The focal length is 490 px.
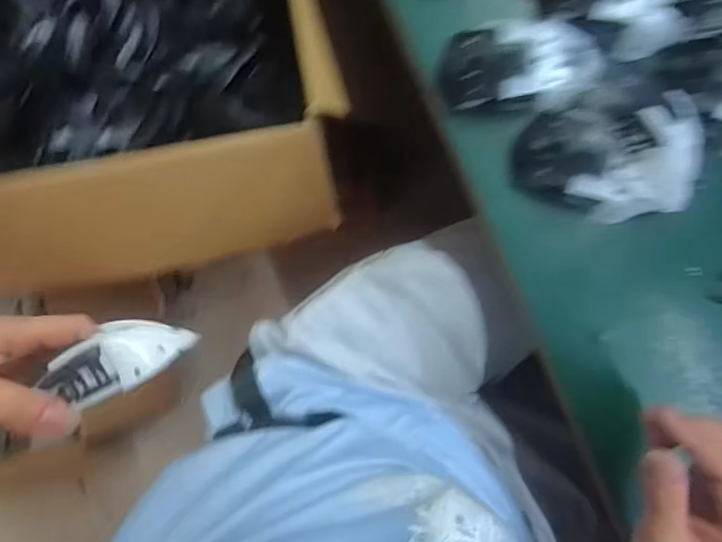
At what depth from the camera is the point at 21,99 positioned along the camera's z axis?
589 mm

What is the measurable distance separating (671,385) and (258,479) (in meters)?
0.36

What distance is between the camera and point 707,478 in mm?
266

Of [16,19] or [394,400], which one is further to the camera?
[16,19]

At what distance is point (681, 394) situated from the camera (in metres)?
0.42

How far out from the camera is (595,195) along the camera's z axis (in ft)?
1.14

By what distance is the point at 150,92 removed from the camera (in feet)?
2.02

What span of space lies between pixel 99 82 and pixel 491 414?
59.4 centimetres

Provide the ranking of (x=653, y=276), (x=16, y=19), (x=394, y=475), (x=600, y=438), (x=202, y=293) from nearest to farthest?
(x=394, y=475)
(x=600, y=438)
(x=653, y=276)
(x=16, y=19)
(x=202, y=293)

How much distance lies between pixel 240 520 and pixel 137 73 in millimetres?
544

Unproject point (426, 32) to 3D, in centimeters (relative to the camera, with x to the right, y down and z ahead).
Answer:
(5.1, -18.6, 37.7)

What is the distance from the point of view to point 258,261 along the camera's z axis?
3.449 feet

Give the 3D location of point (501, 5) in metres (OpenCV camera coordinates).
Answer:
(0.108, -0.205, 0.368)

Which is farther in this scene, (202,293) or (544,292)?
(202,293)

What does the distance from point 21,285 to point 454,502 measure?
1.783ft

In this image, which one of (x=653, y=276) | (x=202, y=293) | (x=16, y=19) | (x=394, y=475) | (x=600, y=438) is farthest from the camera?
(x=202, y=293)

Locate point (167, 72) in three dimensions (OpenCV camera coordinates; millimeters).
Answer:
(-237, -244, 614)

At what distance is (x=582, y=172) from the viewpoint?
1.129 ft

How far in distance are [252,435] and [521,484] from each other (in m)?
0.26

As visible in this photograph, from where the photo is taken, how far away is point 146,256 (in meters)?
0.60

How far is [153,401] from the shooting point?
3.575 ft

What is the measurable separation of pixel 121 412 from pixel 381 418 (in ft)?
2.88

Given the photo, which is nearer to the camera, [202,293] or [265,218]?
[265,218]
